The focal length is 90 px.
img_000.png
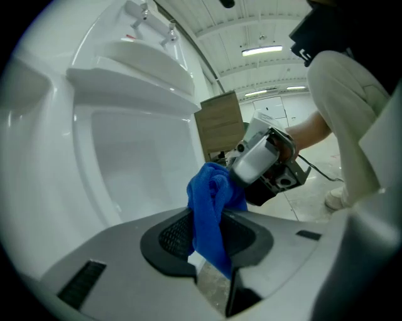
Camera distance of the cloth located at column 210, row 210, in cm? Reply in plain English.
Close to 8.7 centimetres.
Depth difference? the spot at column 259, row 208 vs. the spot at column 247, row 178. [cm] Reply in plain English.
Around 23.6 centimetres, I think.
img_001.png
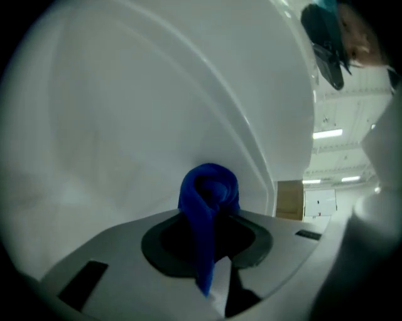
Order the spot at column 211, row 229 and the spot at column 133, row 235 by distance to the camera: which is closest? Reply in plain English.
That would be the spot at column 133, row 235.
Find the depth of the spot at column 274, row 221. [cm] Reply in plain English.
The spot at column 274, row 221 sits about 5.5 centimetres away.
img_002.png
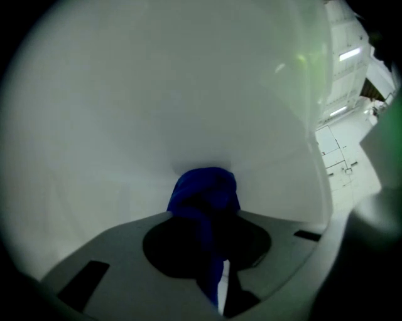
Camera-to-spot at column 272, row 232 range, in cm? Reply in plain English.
4.1 centimetres from the camera.
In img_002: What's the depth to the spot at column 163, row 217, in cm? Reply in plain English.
Roughly 6.9 centimetres from the viewpoint.
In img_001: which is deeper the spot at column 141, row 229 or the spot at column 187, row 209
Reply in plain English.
I think the spot at column 187, row 209.
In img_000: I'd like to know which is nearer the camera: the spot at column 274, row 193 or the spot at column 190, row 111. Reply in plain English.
Pretty sure it's the spot at column 274, row 193.
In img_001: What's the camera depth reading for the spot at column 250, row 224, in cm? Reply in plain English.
That's 5.8 centimetres.
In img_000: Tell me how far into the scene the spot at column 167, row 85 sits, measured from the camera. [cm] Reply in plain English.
14.3 centimetres from the camera.
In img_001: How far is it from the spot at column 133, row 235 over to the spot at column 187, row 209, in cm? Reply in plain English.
Around 4.8 centimetres, point to point.
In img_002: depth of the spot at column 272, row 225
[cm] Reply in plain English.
4.9 centimetres or so.
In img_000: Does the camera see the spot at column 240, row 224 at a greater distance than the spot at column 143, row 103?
No.
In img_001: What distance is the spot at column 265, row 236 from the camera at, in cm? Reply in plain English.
4.2 centimetres, roughly.
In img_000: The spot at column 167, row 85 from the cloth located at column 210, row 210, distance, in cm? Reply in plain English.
Around 21.0 centimetres, point to point.
